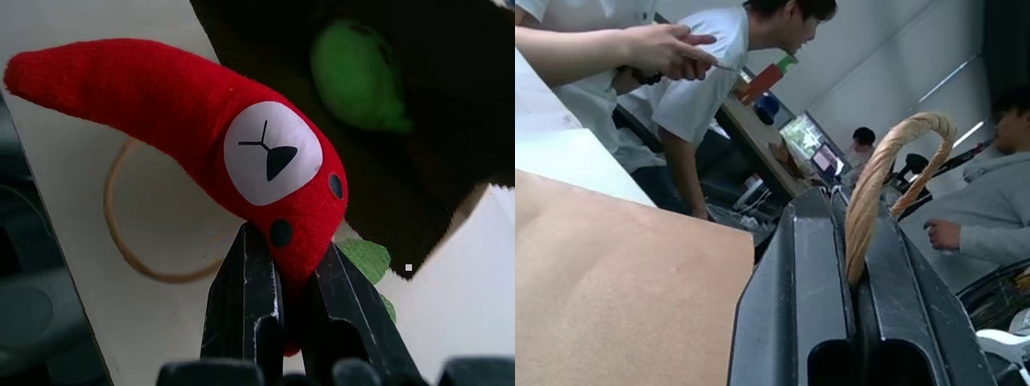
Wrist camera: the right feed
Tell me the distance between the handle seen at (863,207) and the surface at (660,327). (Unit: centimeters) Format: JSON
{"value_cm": 19.0}
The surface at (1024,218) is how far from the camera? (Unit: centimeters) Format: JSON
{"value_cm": 128.7}
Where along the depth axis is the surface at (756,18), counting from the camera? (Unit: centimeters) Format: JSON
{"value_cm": 133.1}
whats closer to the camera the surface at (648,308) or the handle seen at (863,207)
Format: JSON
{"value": "handle seen at (863,207)"}
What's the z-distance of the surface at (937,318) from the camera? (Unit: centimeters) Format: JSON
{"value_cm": 6.4}
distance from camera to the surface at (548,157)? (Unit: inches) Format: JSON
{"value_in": 18.9}
